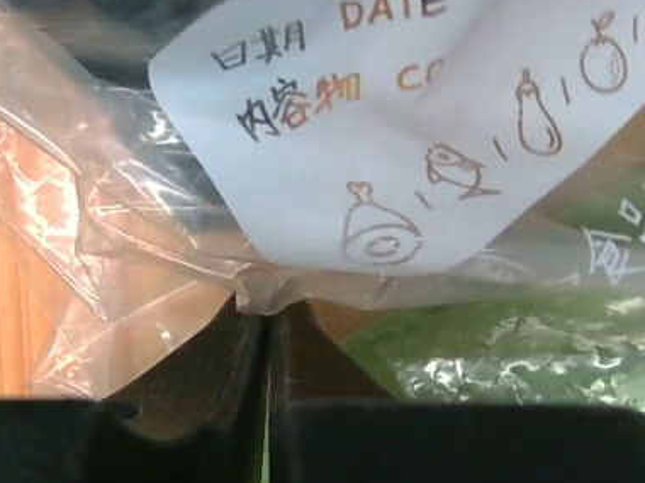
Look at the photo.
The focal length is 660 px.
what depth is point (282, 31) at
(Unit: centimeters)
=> 9.0
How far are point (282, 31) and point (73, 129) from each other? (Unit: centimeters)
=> 4.8
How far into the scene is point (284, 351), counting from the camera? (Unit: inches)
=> 3.9
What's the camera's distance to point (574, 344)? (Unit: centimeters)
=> 16.2
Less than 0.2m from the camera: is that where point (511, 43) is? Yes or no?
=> yes
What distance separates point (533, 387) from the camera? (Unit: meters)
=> 0.161
